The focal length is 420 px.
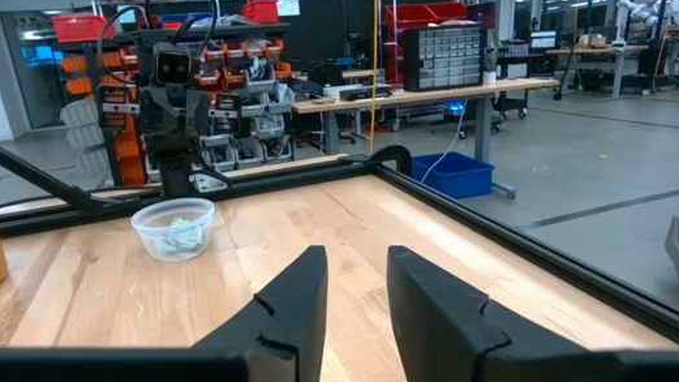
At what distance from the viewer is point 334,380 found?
0.328m

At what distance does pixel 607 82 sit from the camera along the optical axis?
19.895ft

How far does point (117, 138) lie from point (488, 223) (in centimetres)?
258.2

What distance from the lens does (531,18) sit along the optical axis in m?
5.500

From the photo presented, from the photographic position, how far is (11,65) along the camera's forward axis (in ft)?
15.391

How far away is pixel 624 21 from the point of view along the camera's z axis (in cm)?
550.4

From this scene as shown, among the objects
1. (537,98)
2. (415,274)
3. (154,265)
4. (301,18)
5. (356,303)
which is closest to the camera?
(415,274)

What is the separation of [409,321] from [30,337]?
0.450 metres

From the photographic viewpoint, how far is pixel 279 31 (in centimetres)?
235.2

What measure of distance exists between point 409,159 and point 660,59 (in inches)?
252.33

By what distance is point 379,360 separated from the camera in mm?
346

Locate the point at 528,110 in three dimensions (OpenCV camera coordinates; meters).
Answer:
(2.490, -1.070, 5.705)

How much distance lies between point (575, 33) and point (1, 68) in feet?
23.025

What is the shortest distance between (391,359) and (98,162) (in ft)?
9.288

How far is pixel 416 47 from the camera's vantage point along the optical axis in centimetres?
267.9

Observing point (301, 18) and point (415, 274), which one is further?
point (301, 18)

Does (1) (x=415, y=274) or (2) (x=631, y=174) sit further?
(2) (x=631, y=174)

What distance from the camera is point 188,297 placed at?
443 mm

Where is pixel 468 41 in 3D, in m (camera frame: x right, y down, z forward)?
(0.829, -0.968, 2.761)

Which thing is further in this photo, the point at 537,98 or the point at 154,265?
the point at 537,98

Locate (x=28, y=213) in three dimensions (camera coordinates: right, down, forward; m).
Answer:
(-0.516, 0.037, 0.661)

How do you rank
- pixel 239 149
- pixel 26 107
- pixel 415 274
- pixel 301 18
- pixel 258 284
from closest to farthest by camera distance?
pixel 415 274, pixel 258 284, pixel 239 149, pixel 301 18, pixel 26 107

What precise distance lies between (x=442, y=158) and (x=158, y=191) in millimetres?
2756
